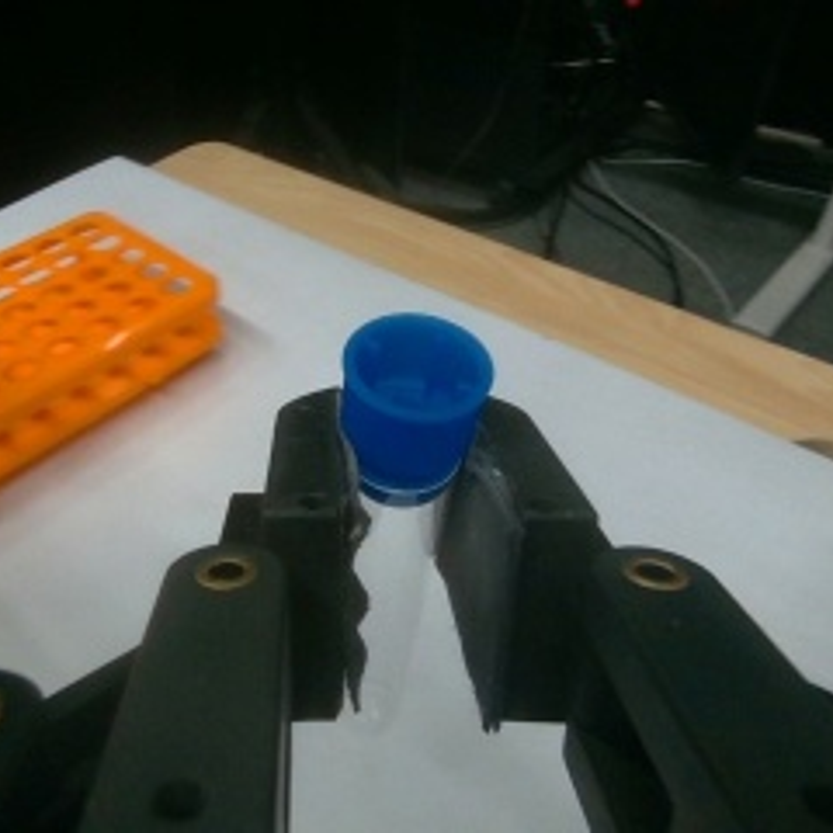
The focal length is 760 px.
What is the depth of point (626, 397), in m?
0.381
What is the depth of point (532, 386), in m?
0.391
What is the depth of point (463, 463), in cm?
8.0
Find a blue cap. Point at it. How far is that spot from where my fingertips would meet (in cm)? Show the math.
Where the fingertips would meet: pixel (381, 459), depth ≈ 11.2 cm
Blue cap: pixel (418, 362), depth ≈ 7.6 cm
Ahead = object depth - fingertip depth = 7.6 - 11.2 = -3.6 cm
Right of the fingertips ≈ 0.1 cm
Down from the fingertips ≈ -1.2 cm
Total distance = sqrt(ahead^2 + right^2 + down^2) = sqrt((-3.6)^2 + 0.1^2 + (-1.2)^2) = 3.8 cm
